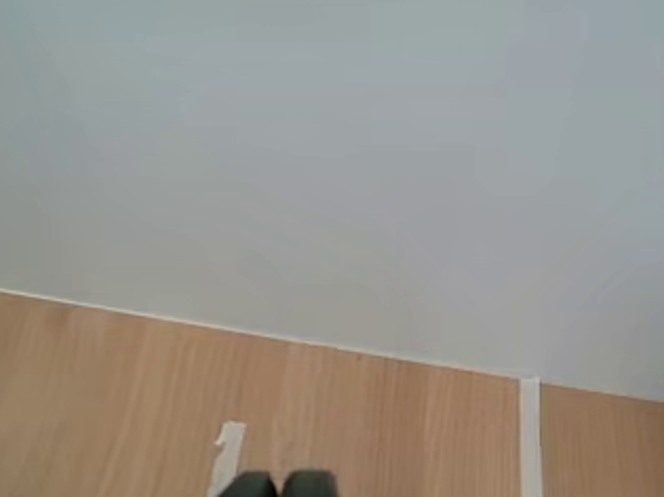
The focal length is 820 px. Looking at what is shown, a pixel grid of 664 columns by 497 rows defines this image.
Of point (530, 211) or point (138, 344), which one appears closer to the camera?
point (530, 211)

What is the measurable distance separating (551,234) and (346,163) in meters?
0.103

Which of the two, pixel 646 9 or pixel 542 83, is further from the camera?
pixel 542 83

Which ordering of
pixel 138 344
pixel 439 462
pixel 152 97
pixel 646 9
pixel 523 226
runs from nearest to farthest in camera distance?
pixel 646 9 < pixel 152 97 < pixel 523 226 < pixel 439 462 < pixel 138 344

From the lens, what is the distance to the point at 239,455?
425mm

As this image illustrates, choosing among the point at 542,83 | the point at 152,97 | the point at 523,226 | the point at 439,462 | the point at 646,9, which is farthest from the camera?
the point at 439,462

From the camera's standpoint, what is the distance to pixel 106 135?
372mm

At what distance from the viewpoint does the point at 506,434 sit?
449mm

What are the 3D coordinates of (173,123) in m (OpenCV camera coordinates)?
(-0.068, -0.054, 0.361)

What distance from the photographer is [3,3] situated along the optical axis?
325mm

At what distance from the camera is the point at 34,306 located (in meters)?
0.471

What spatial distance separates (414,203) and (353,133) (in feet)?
0.160

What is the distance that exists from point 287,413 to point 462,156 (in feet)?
0.583

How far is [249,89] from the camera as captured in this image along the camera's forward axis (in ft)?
1.117

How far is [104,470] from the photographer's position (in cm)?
41.2

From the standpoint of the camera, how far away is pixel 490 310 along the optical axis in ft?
1.412

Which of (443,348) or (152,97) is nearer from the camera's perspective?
(152,97)

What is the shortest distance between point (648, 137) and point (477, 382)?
19.0 cm

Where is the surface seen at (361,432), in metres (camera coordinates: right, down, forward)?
(0.016, 0.100, 0.441)

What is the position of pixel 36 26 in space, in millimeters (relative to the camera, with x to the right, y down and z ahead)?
(-115, -87, 330)

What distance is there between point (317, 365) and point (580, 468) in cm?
15.8

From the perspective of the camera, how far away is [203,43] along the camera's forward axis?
32.6cm

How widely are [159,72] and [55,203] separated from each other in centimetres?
10.8
